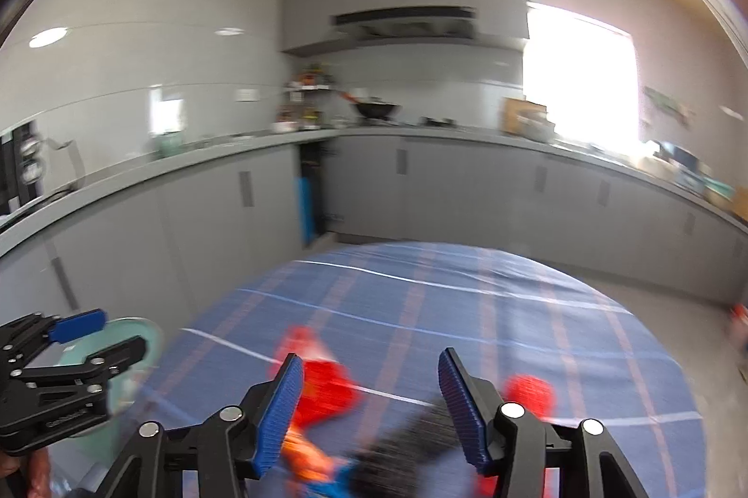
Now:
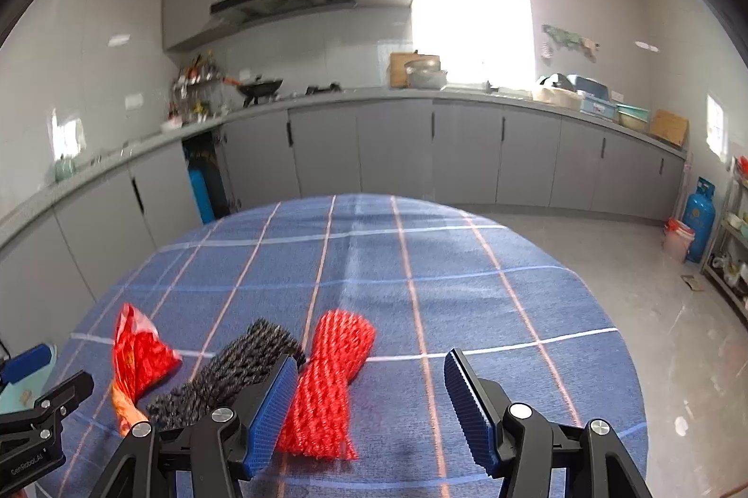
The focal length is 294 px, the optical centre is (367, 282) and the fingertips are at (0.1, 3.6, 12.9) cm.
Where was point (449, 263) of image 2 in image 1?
[594, 342]
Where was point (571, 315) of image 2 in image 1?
[674, 400]
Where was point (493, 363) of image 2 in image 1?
[626, 433]
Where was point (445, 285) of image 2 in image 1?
[591, 361]
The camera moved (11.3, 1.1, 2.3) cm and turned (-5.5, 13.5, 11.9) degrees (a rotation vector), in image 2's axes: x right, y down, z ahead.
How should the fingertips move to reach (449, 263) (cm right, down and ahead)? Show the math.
Match in image 1: (594, 342)
Lens distortion: too large to triangulate
Depth by eye ≈ 28.9 cm
Right of the camera ≈ 8.3 cm
Down from the camera ≈ -1.9 cm
Offset = (right, down, depth) − fingertips = (8.3, -1.9, 28.9) − (0.1, 3.6, 12.9) = (8.2, -5.5, 16.0) cm
Would closing now pinch that exact spot? no
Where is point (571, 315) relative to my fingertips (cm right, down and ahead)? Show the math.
Match in image 1: (674, 400)
Lens distortion: too large to triangulate
Depth by eye ≈ 20.7 cm
Right of the camera ≈ 17.6 cm
Down from the camera ≈ 2.8 cm
Offset = (right, down, depth) − fingertips = (17.6, 2.8, 20.7) − (0.1, 3.6, 12.9) = (17.5, -0.8, 7.8) cm
Would closing now pinch that exact spot? no
